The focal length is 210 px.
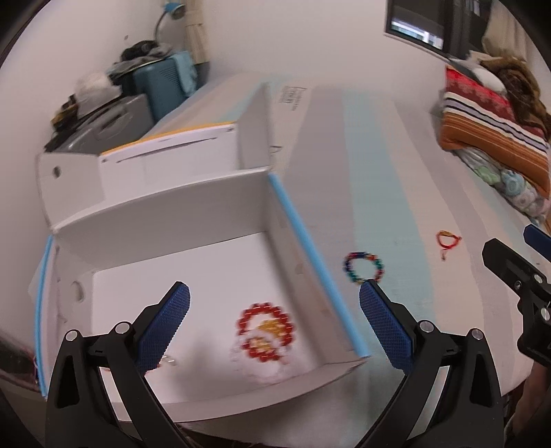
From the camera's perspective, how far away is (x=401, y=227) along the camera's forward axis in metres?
0.36

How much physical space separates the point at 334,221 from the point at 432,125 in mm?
961

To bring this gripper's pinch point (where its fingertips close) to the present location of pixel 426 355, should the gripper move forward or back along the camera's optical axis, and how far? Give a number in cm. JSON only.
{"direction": "back", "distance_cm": 8.3}

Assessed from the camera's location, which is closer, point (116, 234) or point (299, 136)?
point (116, 234)

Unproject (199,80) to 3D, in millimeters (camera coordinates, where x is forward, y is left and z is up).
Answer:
(1012, 458, 897)

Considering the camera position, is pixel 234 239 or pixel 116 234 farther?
pixel 234 239

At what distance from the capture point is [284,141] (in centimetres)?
57.1

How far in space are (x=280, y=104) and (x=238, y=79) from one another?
0.38m

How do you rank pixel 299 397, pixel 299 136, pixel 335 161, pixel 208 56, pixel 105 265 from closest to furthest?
pixel 299 397 < pixel 105 265 < pixel 335 161 < pixel 299 136 < pixel 208 56

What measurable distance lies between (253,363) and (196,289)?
127 millimetres

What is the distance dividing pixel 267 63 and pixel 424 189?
101.3 centimetres

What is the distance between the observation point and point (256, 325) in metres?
0.25

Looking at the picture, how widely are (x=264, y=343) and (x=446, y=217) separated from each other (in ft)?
1.61

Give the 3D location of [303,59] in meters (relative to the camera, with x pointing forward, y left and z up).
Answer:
(0.866, -0.154, 0.890)

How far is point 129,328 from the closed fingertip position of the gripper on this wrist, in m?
0.09

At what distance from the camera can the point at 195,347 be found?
22.3 centimetres

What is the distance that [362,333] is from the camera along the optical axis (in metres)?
0.24

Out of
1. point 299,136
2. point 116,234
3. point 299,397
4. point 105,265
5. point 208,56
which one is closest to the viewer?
point 299,397

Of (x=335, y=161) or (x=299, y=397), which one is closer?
(x=299, y=397)

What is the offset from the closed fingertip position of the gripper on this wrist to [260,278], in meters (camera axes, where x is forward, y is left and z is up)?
(0.161, 0.019, -0.038)

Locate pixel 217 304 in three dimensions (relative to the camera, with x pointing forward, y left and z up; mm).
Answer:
(263, 76, -103)

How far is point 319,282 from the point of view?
0.600ft

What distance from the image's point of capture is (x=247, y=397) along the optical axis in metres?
0.16

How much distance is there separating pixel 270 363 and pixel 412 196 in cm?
47.3

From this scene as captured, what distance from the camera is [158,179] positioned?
0.41 m

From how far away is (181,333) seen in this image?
0.23 metres

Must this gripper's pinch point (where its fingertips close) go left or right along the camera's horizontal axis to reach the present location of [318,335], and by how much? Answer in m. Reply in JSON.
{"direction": "right", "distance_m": 0.051}
